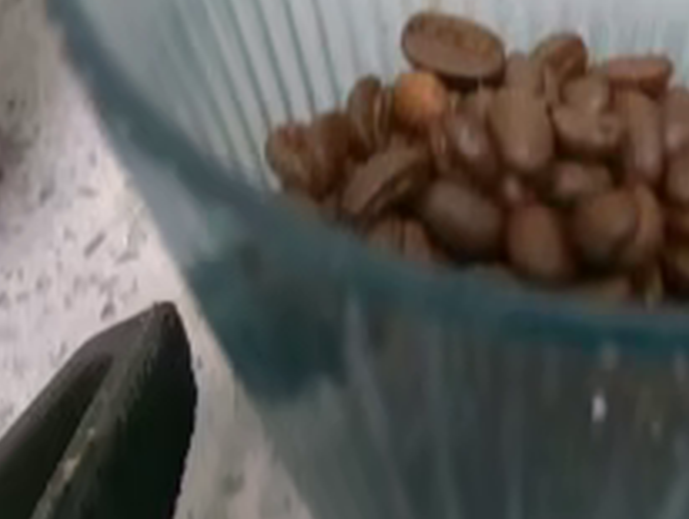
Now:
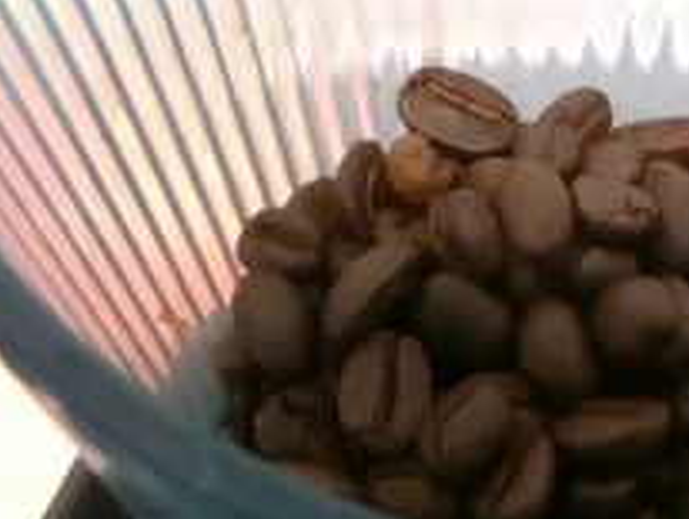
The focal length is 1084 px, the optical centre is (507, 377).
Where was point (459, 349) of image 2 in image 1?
moved
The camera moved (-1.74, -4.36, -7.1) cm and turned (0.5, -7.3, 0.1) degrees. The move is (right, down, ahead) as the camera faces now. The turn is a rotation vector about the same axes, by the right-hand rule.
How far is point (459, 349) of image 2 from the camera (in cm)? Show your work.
Match in image 1: it moved, so can't triangulate
Depth ≈ 10.4 cm
